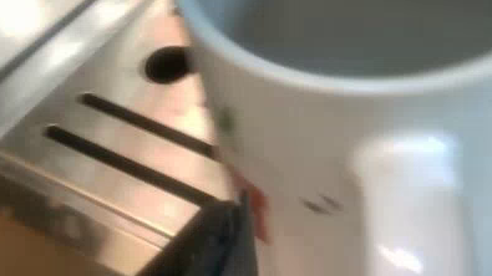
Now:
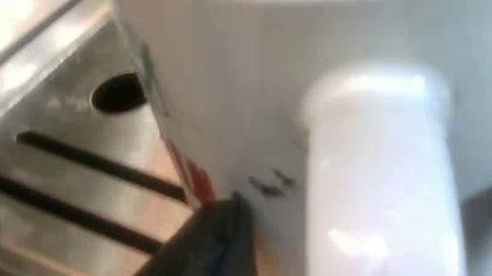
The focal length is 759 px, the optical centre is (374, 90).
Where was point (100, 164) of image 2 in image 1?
[148, 125]
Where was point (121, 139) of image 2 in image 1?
[165, 104]
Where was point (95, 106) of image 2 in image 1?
[144, 74]
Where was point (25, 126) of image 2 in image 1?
[85, 89]
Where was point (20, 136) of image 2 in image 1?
[81, 98]
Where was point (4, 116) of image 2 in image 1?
[66, 80]
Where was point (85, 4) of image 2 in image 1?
out of view
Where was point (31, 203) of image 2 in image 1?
[93, 155]
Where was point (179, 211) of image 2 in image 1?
[219, 170]
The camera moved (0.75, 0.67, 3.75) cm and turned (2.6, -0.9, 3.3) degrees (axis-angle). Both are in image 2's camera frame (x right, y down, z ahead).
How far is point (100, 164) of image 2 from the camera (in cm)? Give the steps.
In image 1: (148, 125)
Lens distortion: small
Without the rotation = (148, 125) rotated by (-2.6, 0.9, -3.3) degrees = (164, 172)
Disparity in x = 164 - 100 = 64 px
Pixels from centre = 164 - 374 = -210 px
Depth = (focal length × move right - pixels from centre × move ahead) / disparity = (759 × 0.75 - (-210) × 3.75) / 64 = (569.25 - (-787.5)) / 64 = 1356.75 / 64 = 21.2 cm
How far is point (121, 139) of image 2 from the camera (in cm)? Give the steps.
In image 1: (165, 104)
Lens distortion: small
Without the rotation = (165, 104) rotated by (-2.6, 0.9, -3.3) degrees = (179, 150)
Disparity in x = 179 - 121 = 58 px
Pixels from centre = 179 - 374 = -195 px
Depth = (focal length × move right - pixels from centre × move ahead) / disparity = (759 × 0.75 - (-195) × 3.75) / 58 = (569.25 - (-731.25)) / 58 = 1300.5 / 58 = 22.4 cm
